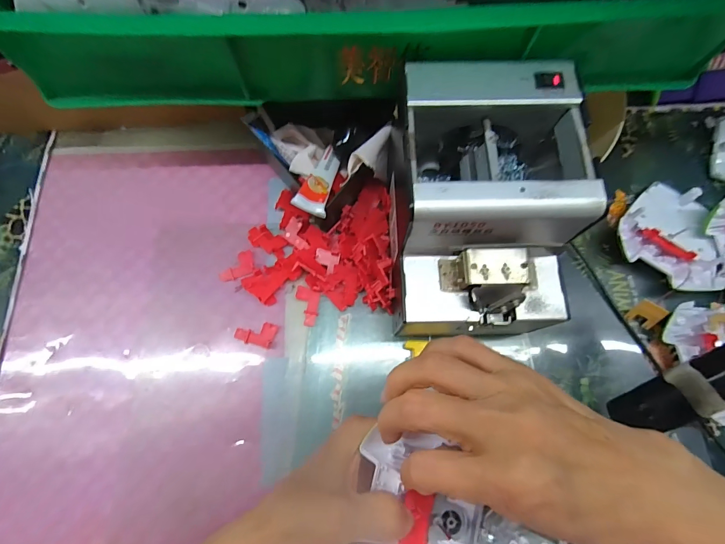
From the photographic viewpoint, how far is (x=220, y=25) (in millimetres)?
253

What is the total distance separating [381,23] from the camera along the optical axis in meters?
0.28

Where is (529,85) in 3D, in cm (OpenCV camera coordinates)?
(11.6, -13.0, 25.1)

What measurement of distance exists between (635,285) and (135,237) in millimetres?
506

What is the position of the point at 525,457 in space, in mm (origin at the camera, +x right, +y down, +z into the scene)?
(63, 71, 138)

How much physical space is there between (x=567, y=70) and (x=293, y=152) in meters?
0.24

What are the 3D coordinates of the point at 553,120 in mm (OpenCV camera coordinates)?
(141, -112, 267)

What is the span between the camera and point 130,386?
32.9 centimetres

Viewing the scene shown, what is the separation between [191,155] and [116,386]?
25.0cm

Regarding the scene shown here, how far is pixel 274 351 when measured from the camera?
33.9 cm

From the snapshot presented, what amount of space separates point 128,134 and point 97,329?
0.742 feet

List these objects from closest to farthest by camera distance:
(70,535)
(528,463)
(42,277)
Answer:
1. (528,463)
2. (70,535)
3. (42,277)

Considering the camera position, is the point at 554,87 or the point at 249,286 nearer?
the point at 554,87

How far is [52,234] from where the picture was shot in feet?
1.22

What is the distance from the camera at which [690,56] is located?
29.5cm

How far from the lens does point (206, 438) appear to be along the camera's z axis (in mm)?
316

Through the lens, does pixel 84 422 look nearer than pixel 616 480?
No

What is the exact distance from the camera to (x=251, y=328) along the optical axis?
0.34 meters

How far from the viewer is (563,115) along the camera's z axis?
0.26 meters

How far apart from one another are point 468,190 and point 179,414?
12.12 inches

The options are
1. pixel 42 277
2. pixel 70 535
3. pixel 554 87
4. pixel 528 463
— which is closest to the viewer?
pixel 528 463

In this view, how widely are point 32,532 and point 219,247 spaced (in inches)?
11.00

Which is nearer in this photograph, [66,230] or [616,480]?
[616,480]
